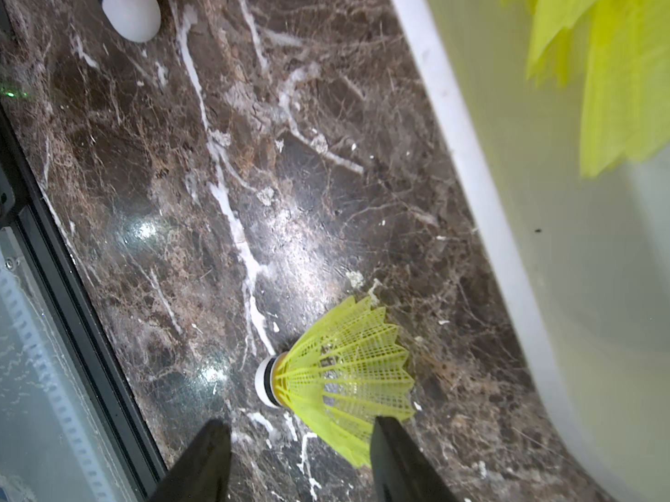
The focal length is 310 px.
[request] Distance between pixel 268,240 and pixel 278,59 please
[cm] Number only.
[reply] 8.4
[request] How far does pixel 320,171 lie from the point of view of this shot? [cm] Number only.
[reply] 15.3
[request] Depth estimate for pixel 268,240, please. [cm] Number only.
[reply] 17.0
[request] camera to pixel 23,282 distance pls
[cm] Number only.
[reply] 25.3
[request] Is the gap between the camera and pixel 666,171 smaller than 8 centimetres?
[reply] Nope
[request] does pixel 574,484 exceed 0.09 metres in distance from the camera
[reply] Yep
